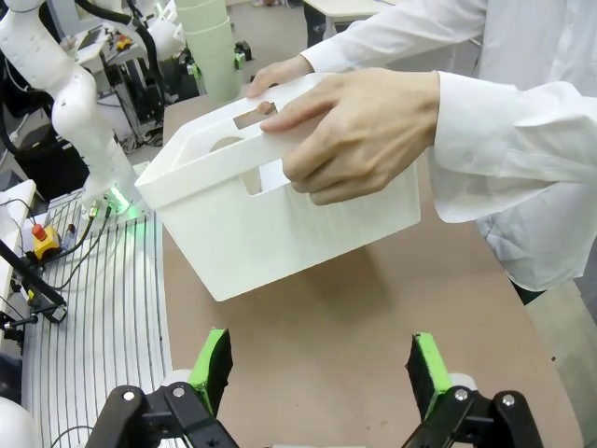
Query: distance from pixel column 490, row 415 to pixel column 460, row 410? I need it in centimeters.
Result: Estimated: 1.2 cm.
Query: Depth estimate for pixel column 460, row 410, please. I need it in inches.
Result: Pixel column 460, row 410 sits about 3.2 in away.
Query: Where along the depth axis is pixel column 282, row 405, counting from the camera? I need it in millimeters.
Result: It's 442 mm away.
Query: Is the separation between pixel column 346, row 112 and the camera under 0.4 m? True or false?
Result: true
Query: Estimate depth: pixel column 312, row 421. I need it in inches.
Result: It's about 16.7 in away.
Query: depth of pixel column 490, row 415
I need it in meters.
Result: Approximately 0.080 m.
